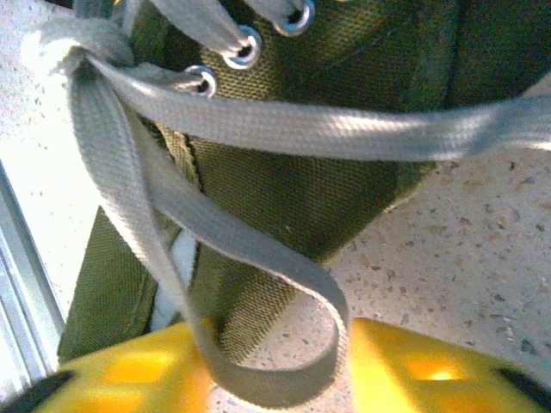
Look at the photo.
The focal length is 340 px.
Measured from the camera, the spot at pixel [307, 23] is seven centimetres away.
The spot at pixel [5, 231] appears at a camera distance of twenty-five centimetres.
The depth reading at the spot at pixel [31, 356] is twenty-five centimetres.
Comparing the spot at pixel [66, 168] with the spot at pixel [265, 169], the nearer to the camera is the spot at pixel [265, 169].
